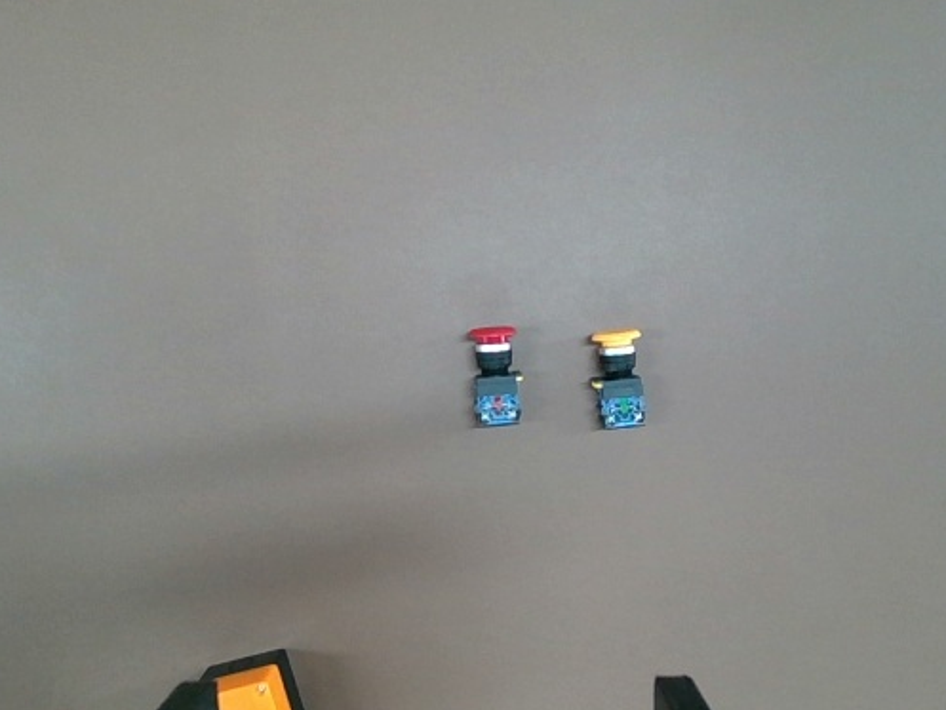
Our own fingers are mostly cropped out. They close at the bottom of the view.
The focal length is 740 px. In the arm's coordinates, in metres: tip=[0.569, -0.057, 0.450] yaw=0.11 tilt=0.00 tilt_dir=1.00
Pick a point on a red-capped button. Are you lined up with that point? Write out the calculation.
Red-capped button: at (492, 334)
Where the gripper would land: (466, 434)
Offset right in the picture: about 0.022 m
Offset up in the picture: about 0.082 m
Picture right, in the arm's axes = (cos(yaw), sin(yaw)) = (cos(0.11), sin(0.11)) = (0.994, 0.110)
Picture up, in the arm's axes = (-sin(yaw), cos(yaw)) = (-0.110, 0.994)
Move = offset right * picture right + offset up * picture up = 0.022 * (0.994, 0.110) + 0.082 * (-0.110, 0.994) = (0.013, 0.084) m
Target = tip + move = (0.569, -0.057) + (0.013, 0.084) = (0.582, 0.027) m
Distance to move = sqrt(0.013^2 + 0.084^2) = 0.085 m
Lined up (within 0.02 m)? 0.085 >= 0.02, so no
